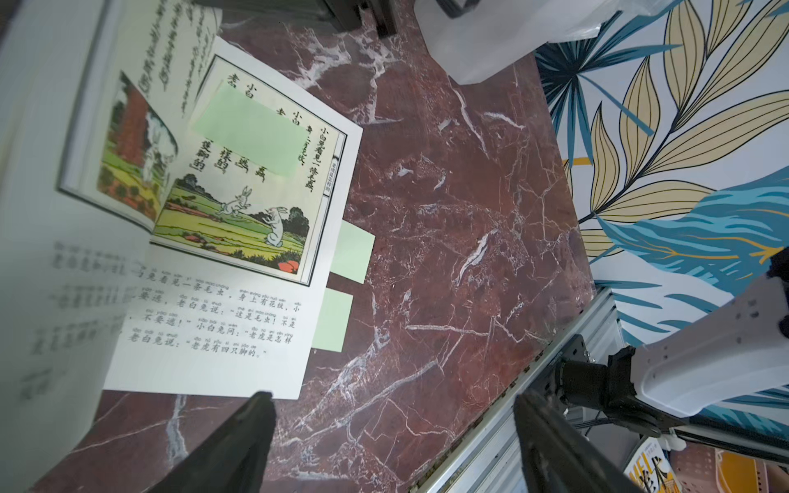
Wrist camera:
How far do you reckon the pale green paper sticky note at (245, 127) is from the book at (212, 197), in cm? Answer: 6.6 cm
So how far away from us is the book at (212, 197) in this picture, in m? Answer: 0.221 m
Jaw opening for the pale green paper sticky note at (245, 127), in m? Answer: 0.050 m
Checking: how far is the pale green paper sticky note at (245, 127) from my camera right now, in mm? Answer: 242 mm
